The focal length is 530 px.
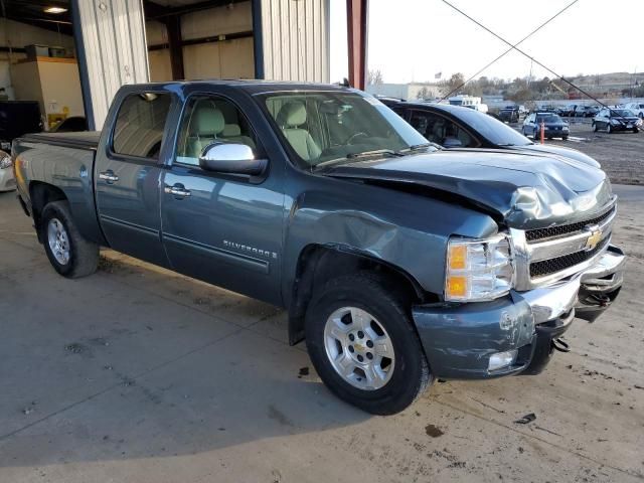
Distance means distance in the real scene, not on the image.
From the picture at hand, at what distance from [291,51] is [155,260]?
8245 millimetres

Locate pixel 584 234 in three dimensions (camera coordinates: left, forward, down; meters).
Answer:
(-1.53, 3.09, -0.04)

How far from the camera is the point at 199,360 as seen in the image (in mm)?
3812

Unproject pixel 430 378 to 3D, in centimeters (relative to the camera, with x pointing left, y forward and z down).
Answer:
(-59, 292, 75)

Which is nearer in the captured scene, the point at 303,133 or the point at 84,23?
the point at 303,133

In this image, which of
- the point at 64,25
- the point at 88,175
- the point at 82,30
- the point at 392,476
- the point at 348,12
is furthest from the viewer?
the point at 64,25

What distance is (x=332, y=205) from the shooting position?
9.93 ft

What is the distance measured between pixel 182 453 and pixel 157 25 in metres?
20.1

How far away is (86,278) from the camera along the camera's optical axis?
5.61 meters

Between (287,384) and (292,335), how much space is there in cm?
34

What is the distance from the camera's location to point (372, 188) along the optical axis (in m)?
2.93

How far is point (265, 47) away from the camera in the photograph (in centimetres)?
1089

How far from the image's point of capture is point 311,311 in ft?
10.7

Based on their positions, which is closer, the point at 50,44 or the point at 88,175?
the point at 88,175

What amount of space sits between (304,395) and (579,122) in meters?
52.1

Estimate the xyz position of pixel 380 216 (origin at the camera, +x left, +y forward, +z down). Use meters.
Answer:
(-0.31, 2.81, -0.13)

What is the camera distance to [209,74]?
782 inches

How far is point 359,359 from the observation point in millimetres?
3146

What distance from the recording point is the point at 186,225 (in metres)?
3.96

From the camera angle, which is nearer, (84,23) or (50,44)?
(84,23)

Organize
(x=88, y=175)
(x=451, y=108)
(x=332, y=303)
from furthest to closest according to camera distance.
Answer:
(x=451, y=108)
(x=88, y=175)
(x=332, y=303)

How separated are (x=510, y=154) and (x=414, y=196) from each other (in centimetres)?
135

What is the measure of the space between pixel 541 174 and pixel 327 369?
171 centimetres
